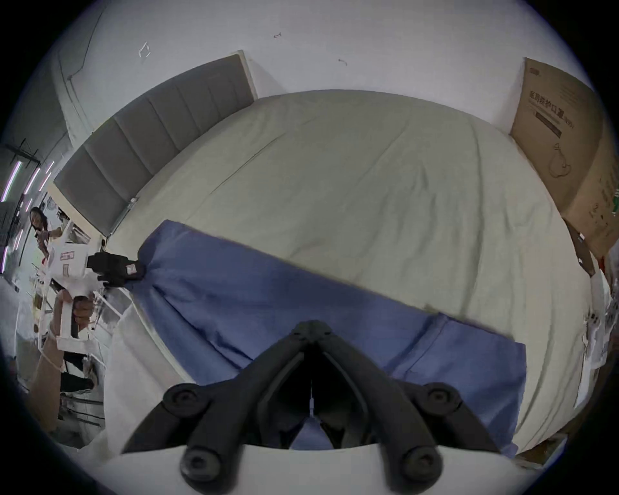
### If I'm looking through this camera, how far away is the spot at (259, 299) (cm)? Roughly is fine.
21 cm

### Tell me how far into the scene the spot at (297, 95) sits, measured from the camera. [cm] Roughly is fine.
73 cm

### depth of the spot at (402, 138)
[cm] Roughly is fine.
35 cm

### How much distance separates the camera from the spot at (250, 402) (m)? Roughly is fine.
0.04 m

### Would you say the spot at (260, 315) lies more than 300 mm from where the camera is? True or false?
False

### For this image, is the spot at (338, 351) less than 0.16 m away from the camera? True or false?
True

